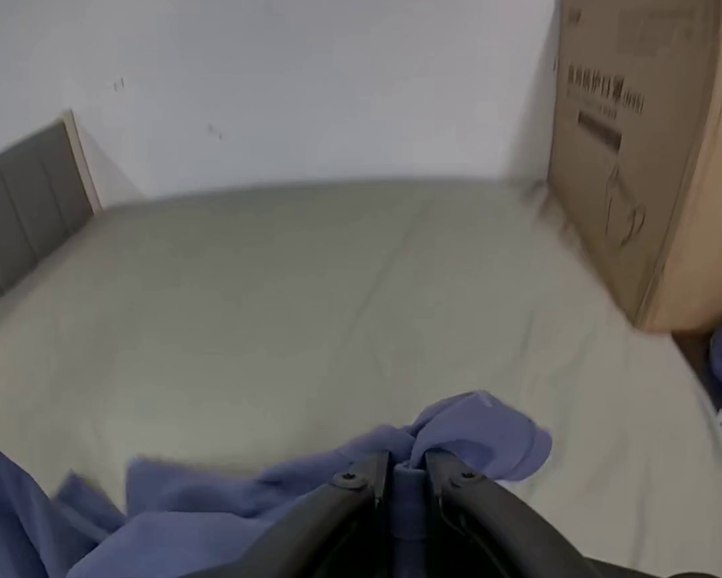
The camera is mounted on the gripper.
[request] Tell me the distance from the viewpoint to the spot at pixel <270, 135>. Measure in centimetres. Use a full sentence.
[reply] The camera sees the spot at pixel <270, 135> at a depth of 98.9 cm.
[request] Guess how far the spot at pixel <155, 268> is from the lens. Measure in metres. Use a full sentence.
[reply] In camera coordinates, the spot at pixel <155, 268> has a depth of 0.730 m.
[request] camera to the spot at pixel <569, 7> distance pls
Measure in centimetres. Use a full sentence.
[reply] The range from the camera to the spot at pixel <569, 7> is 59.5 cm.
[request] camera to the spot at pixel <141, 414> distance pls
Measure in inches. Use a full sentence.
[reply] The spot at pixel <141, 414> appears at a camera distance of 16.7 in.
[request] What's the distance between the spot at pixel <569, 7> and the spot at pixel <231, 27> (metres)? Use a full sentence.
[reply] The direct distance between the spot at pixel <569, 7> and the spot at pixel <231, 27> works out to 0.832 m.
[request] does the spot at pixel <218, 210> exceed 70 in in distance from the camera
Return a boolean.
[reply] false
